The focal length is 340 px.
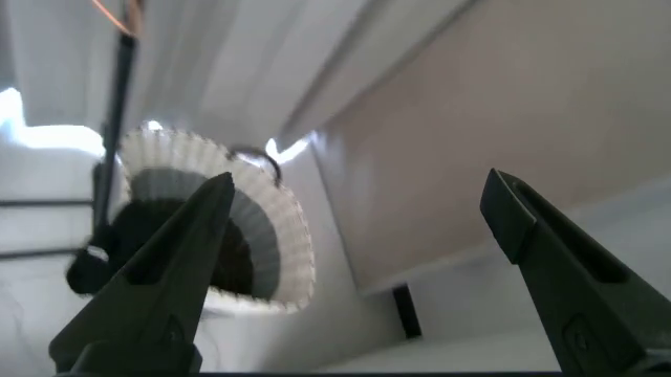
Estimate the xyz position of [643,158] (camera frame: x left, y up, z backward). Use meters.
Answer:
(-0.735, 0.071, -0.785)

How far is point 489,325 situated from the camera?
114.2 cm

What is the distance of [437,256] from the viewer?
3.858 feet

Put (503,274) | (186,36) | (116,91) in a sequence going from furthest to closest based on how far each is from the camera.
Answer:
(503,274) > (186,36) > (116,91)

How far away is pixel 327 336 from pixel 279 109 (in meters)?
0.87

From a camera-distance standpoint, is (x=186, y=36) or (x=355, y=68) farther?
(x=355, y=68)

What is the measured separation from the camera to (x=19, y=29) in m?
0.73

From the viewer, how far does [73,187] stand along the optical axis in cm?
96.5

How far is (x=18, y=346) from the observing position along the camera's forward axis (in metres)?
0.79

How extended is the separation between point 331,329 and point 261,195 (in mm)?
698

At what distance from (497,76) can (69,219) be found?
1325 millimetres

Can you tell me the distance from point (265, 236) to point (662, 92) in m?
1.04

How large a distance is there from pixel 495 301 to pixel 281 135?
3.293 feet

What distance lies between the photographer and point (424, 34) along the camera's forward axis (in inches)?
45.22

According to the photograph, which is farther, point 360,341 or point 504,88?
point 360,341

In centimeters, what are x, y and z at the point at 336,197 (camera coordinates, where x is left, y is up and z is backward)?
(-1.8, -4.0, -155.8)

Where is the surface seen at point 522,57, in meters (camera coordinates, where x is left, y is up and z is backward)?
(-0.564, 0.390, -0.990)

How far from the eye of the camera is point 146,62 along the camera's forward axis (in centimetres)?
86.0

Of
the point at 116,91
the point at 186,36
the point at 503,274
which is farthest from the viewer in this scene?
the point at 503,274

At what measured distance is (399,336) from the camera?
4.979 ft

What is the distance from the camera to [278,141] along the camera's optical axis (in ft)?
4.77

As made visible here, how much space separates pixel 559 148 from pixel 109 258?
1083 mm

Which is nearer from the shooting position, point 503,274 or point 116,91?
point 116,91
